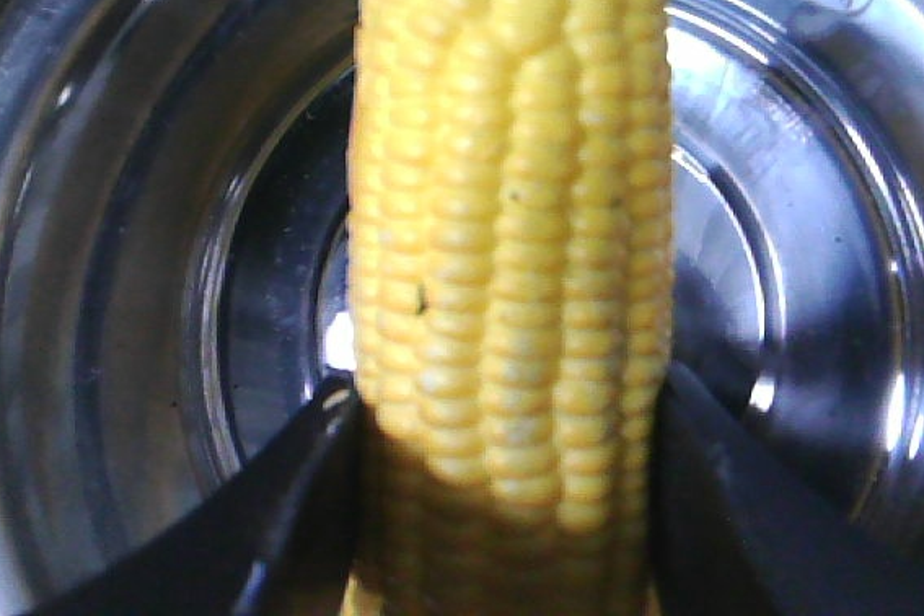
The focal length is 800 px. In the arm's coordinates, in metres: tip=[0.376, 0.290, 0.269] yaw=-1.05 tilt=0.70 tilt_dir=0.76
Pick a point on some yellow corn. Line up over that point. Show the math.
Yellow corn: at (504, 209)
Going straight down, the gripper lands at: (506, 424)
Gap right in the picture ≈ 0.008 m
Gap up in the picture ≈ 0.020 m
Picture right, in the arm's axes = (cos(yaw), sin(yaw)) = (cos(-1.05), sin(-1.05)) = (0.498, -0.867)
Picture up, in the arm's axes = (-sin(yaw), cos(yaw)) = (0.867, 0.498)
Move = gap right × picture right + gap up × picture up = 0.008 × (0.498, -0.867) + 0.020 × (0.867, 0.498) = (0.021, 0.003) m
Target = tip + move = (0.376, 0.290) + (0.021, 0.003) = (0.397, 0.293) m
Distance to move = √(0.021² + 0.003²) = 0.021 m
Lined up to begin with (within 0.02 m)? 0.021 ≥ 0.02, so no
